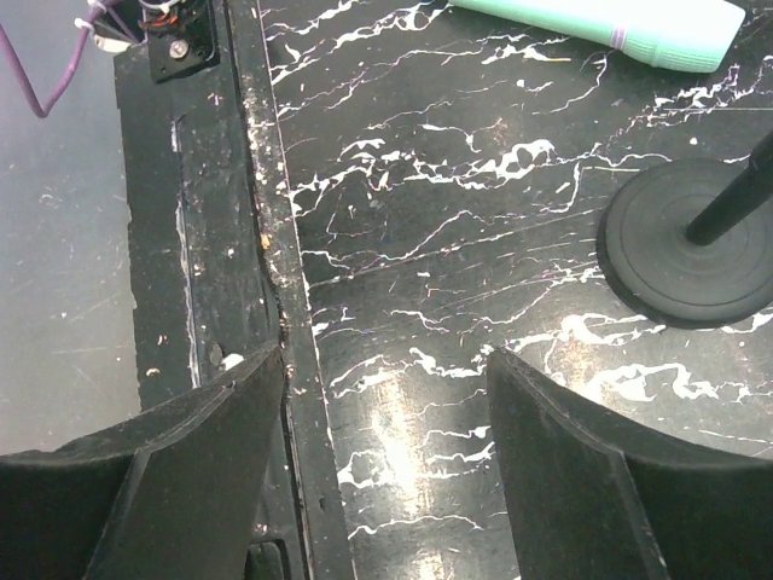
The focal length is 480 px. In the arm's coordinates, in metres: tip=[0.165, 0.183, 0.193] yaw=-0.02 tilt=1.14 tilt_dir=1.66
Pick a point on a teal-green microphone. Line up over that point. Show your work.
Teal-green microphone: pixel (678, 35)
Where the gripper would land: (448, 392)
Error right in the picture ≈ 0.159 m
Error up in the picture ≈ 0.216 m
Picture right, in the arm's axes = (cos(yaw), sin(yaw)) = (cos(-0.02), sin(-0.02)) = (1.000, -0.020)
Picture up, in the arm's axes = (-sin(yaw), cos(yaw)) = (0.020, 1.000)
Move = error right × picture right + error up × picture up = 0.159 × (1.000, -0.020) + 0.216 × (0.020, 1.000) = (0.163, 0.213) m
Goal = tip + move = (0.165, 0.183) + (0.163, 0.213) = (0.328, 0.396) m
Distance to move = √(0.163² + 0.213²) = 0.268 m
Already lined up (within 0.02 m)? 0.268 ≥ 0.02, so no
